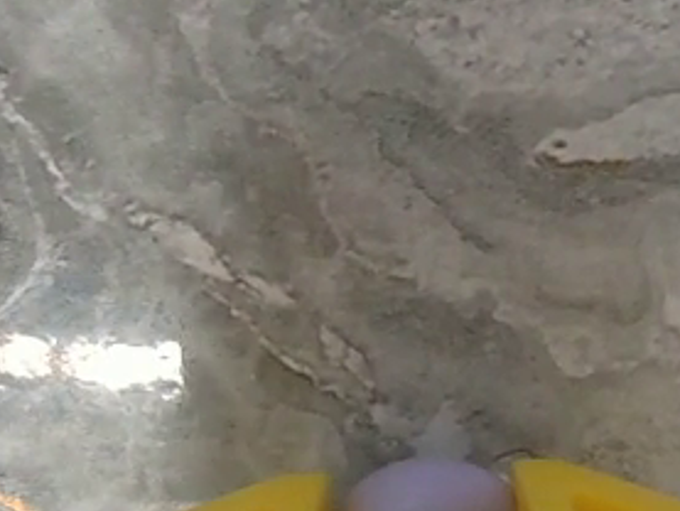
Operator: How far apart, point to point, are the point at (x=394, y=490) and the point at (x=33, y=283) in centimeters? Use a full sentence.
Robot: Measured point to point, the point at (x=394, y=490) and the point at (x=33, y=283) are 4.0 cm apart.
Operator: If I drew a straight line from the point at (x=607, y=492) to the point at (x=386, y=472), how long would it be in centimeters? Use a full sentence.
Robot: The estimated distance from the point at (x=386, y=472) to the point at (x=607, y=492) is 2.2 cm.
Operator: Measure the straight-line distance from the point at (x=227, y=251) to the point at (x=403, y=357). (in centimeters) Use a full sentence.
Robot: The distance from the point at (x=227, y=251) to the point at (x=403, y=357) is 2.0 cm.
